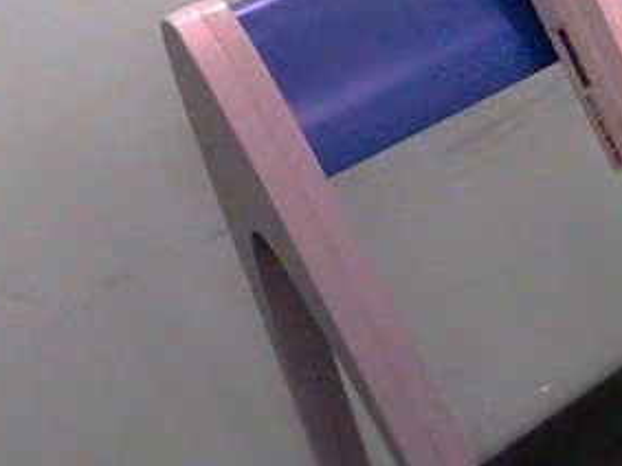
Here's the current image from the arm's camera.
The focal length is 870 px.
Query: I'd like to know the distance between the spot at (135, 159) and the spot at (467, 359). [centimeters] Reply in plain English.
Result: The real-world distance between the spot at (135, 159) and the spot at (467, 359) is approximately 18.8 centimeters.
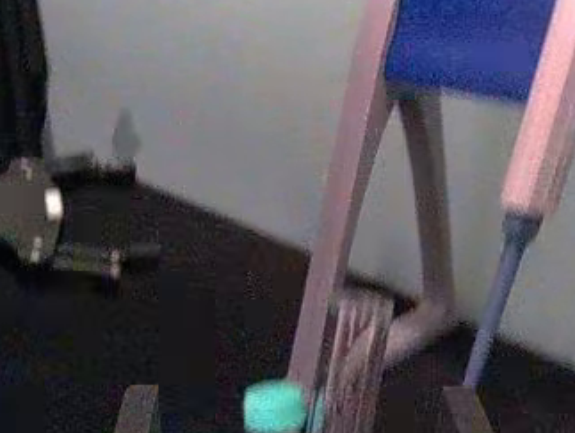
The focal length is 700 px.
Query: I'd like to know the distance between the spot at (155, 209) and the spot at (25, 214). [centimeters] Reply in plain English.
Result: The real-world distance between the spot at (155, 209) and the spot at (25, 214) is approximately 38.8 centimeters.
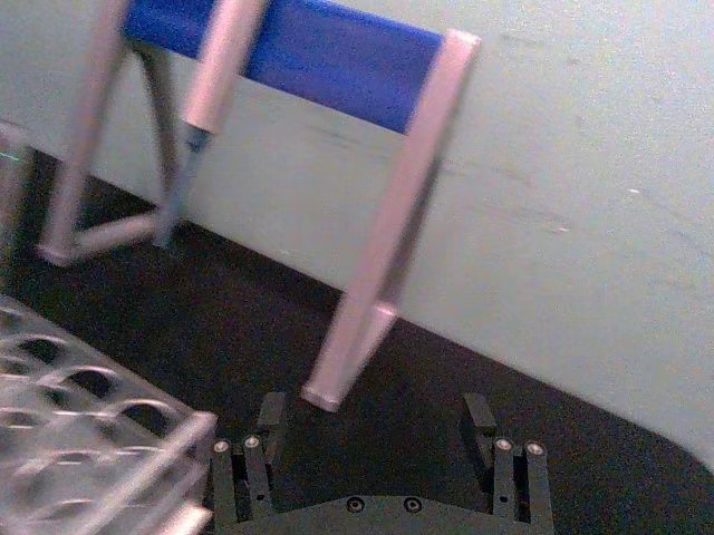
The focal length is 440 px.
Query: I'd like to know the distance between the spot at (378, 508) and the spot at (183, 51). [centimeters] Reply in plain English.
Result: The real-world distance between the spot at (378, 508) and the spot at (183, 51) is approximately 35.9 centimeters.
